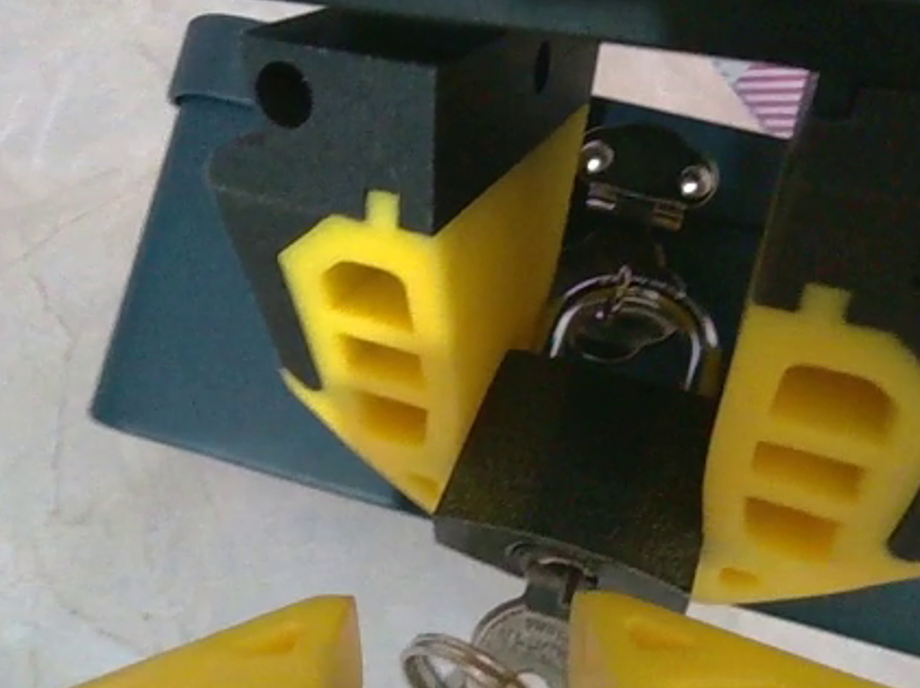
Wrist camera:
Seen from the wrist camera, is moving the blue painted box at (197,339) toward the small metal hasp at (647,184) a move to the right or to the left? right
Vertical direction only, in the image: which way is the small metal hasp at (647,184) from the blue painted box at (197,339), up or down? up
